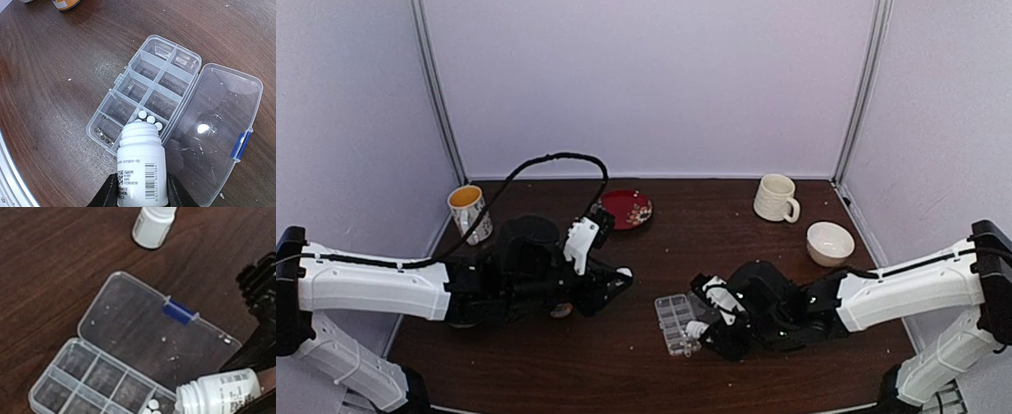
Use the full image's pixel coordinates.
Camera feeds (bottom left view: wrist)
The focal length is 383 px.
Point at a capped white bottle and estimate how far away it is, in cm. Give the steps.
Pixel: (155, 218)
Edges: (139, 211), (170, 225)
Apparent span = √((170 - 139)² + (225 - 211)²) = 34 px
True span ≈ 3.4 cm
Depth = focal length · true span / apparent span = 383 · 3.4 / 34 = 38.3 cm
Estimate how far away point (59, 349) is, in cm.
28.7
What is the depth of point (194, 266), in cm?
39.5
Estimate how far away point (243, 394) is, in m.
0.236
